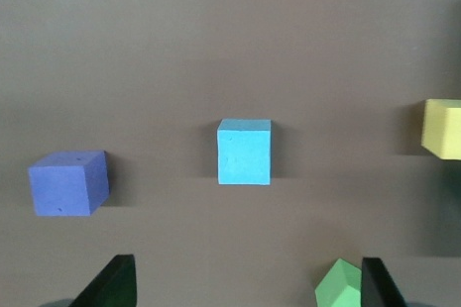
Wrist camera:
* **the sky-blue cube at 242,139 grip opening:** 5.7 centimeters.
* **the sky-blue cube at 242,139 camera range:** 42.0 centimeters.
